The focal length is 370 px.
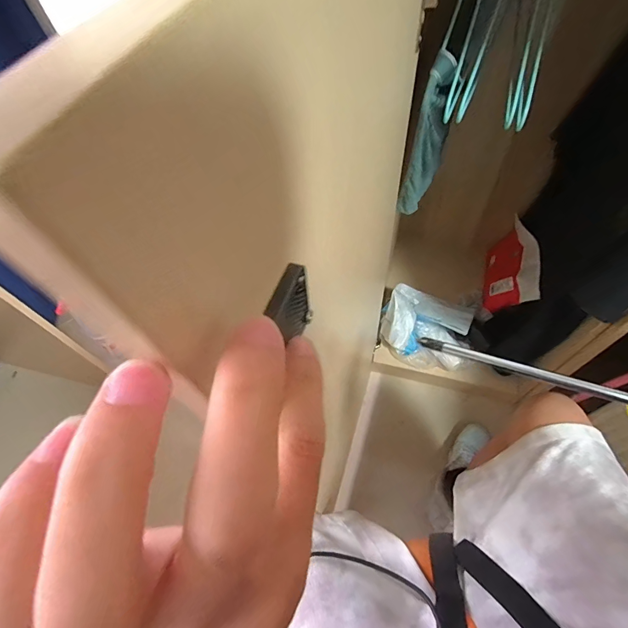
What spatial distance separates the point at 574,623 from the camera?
36.4 cm

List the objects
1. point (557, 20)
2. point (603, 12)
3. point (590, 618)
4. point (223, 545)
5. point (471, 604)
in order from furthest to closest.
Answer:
point (557, 20)
point (603, 12)
point (471, 604)
point (590, 618)
point (223, 545)

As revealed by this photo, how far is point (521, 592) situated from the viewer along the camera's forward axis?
0.40m

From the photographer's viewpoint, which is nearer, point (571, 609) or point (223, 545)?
point (223, 545)

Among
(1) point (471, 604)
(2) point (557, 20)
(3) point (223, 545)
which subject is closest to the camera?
(3) point (223, 545)

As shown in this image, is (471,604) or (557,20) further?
(557,20)

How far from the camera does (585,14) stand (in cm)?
77.2

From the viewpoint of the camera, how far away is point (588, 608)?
368mm

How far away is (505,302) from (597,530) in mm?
697

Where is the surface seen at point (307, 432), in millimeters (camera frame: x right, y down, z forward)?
(-2, 37, 115)

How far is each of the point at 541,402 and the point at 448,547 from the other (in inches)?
9.74

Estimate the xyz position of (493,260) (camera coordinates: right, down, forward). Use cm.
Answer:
(56.7, -16.8, 115.1)

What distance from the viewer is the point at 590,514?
42.6cm

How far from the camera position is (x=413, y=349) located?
99.2 cm

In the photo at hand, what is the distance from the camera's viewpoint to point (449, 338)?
995 millimetres

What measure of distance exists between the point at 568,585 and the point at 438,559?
14.3cm

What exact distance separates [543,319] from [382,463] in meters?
0.55

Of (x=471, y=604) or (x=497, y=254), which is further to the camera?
(x=497, y=254)

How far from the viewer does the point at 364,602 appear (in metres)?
0.41

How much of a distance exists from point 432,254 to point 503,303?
1.099 ft

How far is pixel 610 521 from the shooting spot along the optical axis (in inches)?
16.35

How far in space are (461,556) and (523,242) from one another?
2.866ft

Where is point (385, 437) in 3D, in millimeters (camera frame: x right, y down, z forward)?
(205, 352, 1038)
